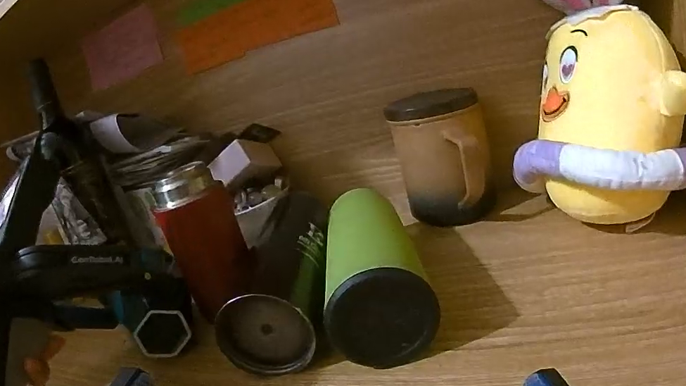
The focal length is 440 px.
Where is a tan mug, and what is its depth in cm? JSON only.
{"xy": [441, 141], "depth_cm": 35.8}
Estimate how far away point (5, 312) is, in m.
0.203
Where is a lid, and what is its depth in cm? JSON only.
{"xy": [429, 103], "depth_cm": 35.5}
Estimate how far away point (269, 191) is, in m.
0.464
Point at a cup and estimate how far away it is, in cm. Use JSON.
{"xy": [382, 307], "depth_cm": 23.9}
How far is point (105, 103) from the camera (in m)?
0.565
